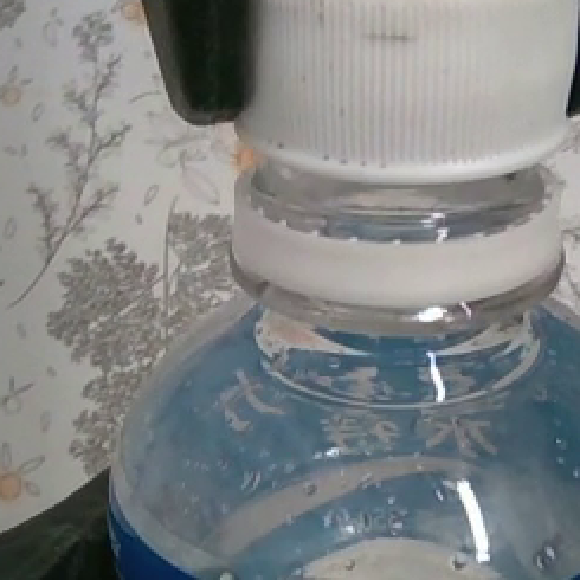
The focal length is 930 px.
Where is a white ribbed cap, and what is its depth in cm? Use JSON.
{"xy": [415, 43], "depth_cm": 6.7}
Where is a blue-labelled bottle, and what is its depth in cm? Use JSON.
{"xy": [394, 540], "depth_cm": 8.1}
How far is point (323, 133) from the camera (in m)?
0.071
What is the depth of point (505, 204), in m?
0.076
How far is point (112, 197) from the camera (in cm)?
37.9
